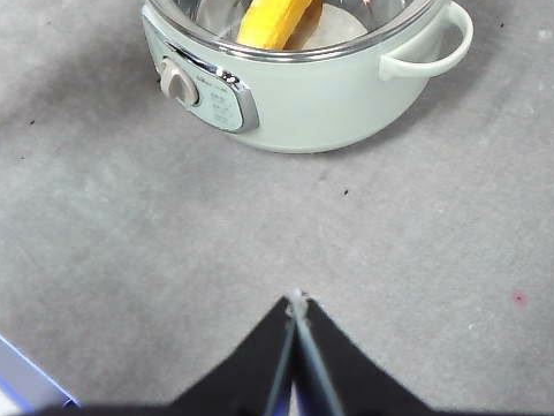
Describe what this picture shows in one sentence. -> A pale green electric pot with a control knob and a yellow item inside sits on a grey surface, with the dark tip of a gripper at the bottom of the view.
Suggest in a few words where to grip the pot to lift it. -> By its side handle
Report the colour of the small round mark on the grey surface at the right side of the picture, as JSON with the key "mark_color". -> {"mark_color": "red"}
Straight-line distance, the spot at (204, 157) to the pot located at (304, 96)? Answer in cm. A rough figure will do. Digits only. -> 14
